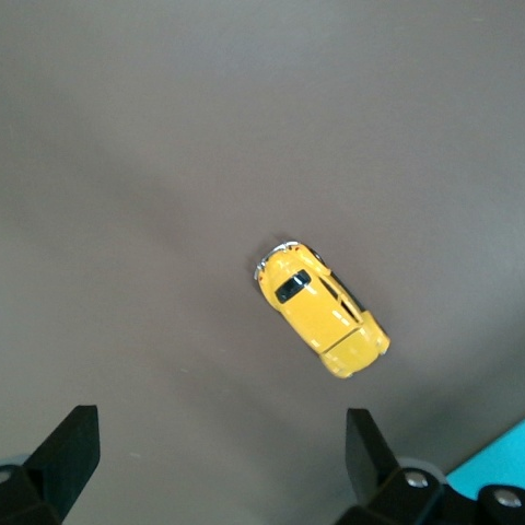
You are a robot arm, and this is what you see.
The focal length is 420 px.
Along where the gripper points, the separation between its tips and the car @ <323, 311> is 4.0 in.
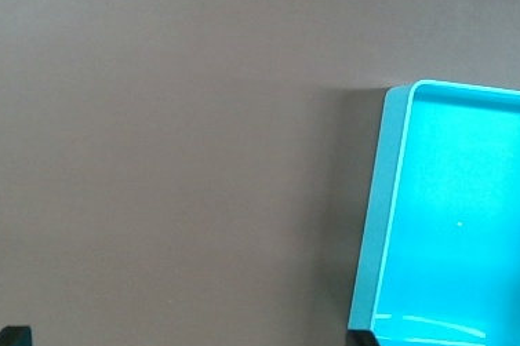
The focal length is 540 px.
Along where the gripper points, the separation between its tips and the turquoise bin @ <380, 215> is 15.5 in.
